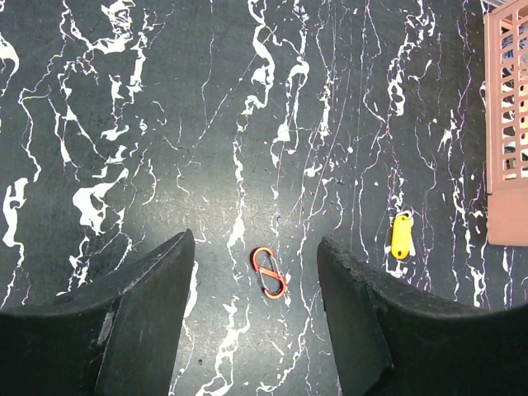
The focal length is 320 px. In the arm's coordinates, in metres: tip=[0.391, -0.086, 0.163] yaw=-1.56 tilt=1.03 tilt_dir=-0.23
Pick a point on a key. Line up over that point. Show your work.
Key: at (401, 236)
Where the gripper would land: (196, 238)
Gap right in the picture ≈ 0.226 m
Gap up in the picture ≈ 0.004 m
Picture right, in the arm's axes = (cos(yaw), sin(yaw)) = (cos(-1.56), sin(-1.56)) = (0.011, -1.000)
Picture up, in the arm's axes = (-sin(yaw), cos(yaw)) = (1.000, 0.011)
Move = gap right × picture right + gap up × picture up = 0.226 × (0.011, -1.000) + 0.004 × (1.000, 0.011) = (0.006, -0.226) m
New position = tip + move = (0.391, -0.086) + (0.006, -0.226) = (0.397, -0.312) m
Length of the move = √(0.006² + (-0.226)²) = 0.226 m
Lined up to begin with (within 0.02 m)? 0.226 ≥ 0.02, so no
